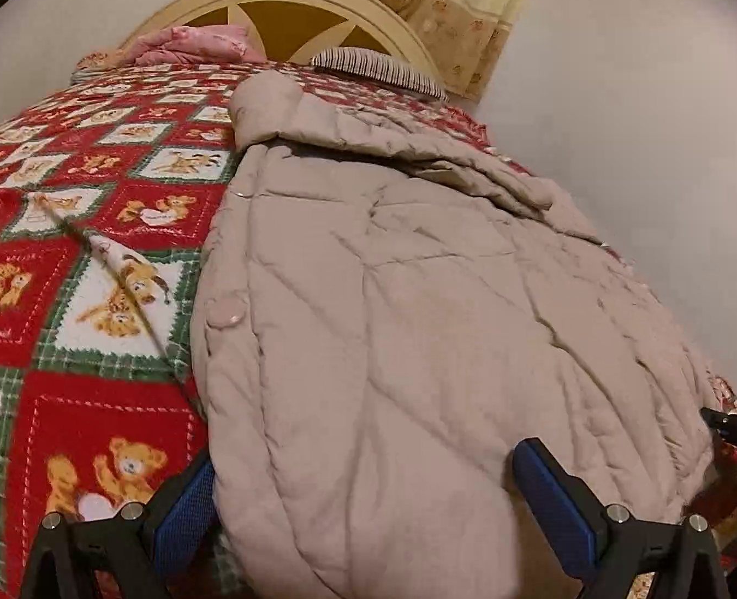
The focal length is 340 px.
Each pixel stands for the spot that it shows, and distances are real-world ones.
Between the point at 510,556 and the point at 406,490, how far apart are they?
4.2 centimetres

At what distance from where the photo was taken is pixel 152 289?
0.435 ft

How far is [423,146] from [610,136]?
167.5 centimetres

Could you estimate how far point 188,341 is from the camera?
123 millimetres

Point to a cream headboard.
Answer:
(282, 15)

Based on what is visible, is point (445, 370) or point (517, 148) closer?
point (445, 370)

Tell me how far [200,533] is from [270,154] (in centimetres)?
23.9

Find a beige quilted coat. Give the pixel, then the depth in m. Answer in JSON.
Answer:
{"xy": [424, 305], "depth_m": 0.145}

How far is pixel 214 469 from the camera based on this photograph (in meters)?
0.08

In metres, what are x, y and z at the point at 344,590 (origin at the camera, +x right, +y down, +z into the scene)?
(-0.007, 0.074, 0.062)

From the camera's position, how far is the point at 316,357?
0.358 feet

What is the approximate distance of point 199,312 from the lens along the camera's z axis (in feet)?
0.38

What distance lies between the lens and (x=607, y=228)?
1338 mm

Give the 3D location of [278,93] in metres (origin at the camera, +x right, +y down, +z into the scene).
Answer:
(-0.084, -0.197, 0.267)

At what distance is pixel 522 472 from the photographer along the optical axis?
88 mm

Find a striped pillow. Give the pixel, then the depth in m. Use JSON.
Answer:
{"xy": [375, 70], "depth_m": 1.218}

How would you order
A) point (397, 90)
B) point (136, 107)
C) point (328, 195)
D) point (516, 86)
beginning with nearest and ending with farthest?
point (328, 195), point (136, 107), point (397, 90), point (516, 86)

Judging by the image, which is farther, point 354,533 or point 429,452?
point 429,452

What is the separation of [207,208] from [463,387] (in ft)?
0.64

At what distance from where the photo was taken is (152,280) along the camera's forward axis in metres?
0.14
